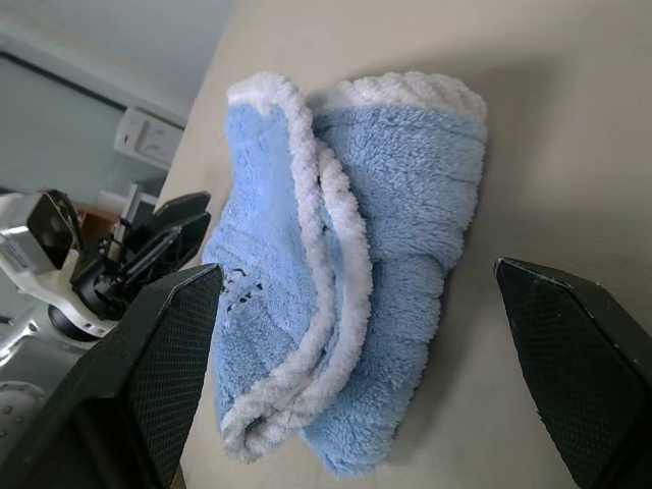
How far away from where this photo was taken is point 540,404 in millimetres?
79

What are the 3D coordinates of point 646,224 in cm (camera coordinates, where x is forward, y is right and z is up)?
(8.1, 6.6, 0.4)

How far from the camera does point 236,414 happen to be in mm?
101

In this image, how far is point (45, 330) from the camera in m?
0.264

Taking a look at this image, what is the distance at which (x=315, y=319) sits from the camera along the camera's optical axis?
9.7 cm

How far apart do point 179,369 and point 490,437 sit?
6.8 centimetres

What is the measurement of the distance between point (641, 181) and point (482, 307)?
0.141 ft

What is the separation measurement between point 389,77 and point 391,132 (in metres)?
0.015

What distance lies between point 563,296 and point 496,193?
0.143 feet

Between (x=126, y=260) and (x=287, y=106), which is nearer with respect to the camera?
(x=287, y=106)

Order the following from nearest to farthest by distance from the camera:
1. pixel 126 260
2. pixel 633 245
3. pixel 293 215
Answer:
pixel 633 245
pixel 293 215
pixel 126 260

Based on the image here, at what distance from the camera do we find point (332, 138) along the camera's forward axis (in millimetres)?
108

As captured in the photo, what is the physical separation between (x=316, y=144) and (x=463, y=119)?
0.037 metres

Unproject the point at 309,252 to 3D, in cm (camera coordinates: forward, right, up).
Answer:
(10.3, -0.3, -0.2)

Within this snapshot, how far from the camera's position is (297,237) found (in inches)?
4.43

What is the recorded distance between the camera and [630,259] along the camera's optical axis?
82 millimetres

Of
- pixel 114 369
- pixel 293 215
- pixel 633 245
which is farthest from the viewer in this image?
pixel 293 215

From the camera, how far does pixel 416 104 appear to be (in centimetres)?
9.7

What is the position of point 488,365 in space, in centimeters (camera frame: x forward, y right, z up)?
(9.5, 4.0, -2.9)

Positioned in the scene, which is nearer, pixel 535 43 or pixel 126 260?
pixel 535 43

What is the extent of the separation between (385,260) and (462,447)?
4.7cm

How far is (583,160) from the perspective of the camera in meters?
0.091

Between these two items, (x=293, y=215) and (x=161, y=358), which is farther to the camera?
(x=293, y=215)
